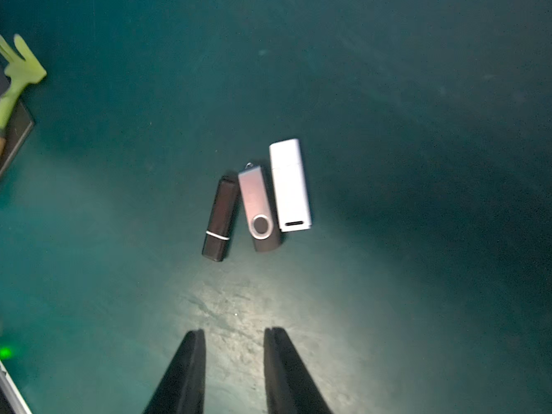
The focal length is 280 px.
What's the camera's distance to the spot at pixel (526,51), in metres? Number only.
0.176
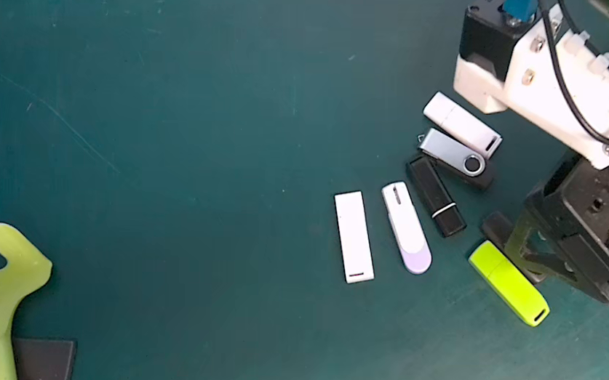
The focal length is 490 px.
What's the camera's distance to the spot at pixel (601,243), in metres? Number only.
0.188
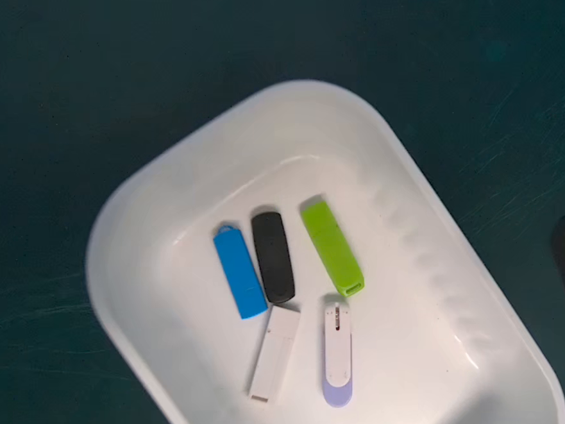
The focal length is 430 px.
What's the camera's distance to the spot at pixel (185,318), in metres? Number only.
0.262
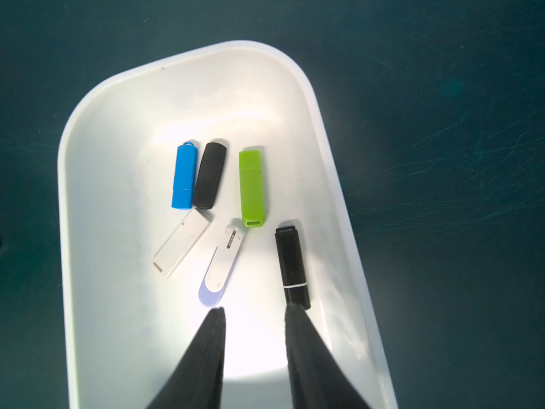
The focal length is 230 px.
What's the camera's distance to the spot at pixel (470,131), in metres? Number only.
0.205
